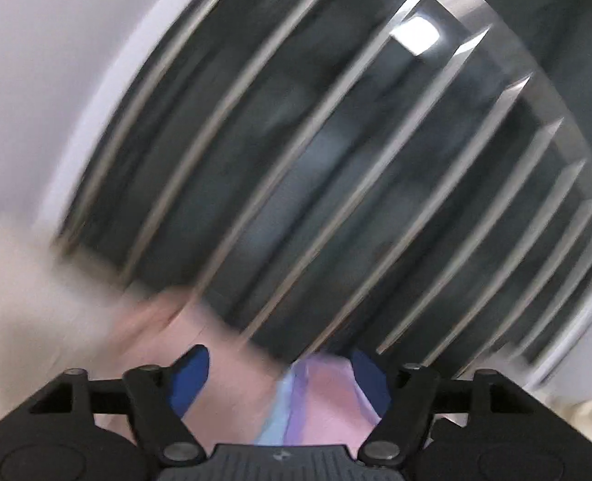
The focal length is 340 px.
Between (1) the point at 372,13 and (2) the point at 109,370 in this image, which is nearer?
(2) the point at 109,370

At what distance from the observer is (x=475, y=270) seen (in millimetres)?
696

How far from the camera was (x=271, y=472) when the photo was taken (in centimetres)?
5.0

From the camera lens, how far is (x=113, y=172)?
0.576 metres

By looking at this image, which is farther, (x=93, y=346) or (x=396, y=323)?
(x=396, y=323)

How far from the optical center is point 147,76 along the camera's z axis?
1.710 feet

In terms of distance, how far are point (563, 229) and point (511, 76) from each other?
422 millimetres

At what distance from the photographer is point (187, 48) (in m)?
0.544

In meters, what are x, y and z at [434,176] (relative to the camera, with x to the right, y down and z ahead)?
(0.280, -0.133, 0.648)

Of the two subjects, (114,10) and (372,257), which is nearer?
(114,10)

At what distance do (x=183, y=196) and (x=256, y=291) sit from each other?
0.223 meters

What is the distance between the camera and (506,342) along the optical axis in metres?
0.721

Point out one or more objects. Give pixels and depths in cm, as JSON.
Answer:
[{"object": "dark slatted panel", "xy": [329, 162], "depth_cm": 60.8}]

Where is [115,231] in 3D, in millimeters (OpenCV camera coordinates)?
(-346, -22, 596)

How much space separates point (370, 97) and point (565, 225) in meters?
0.613

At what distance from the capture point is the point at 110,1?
39.1cm

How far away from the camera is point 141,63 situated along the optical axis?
1.790 ft

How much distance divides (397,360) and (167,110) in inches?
28.04
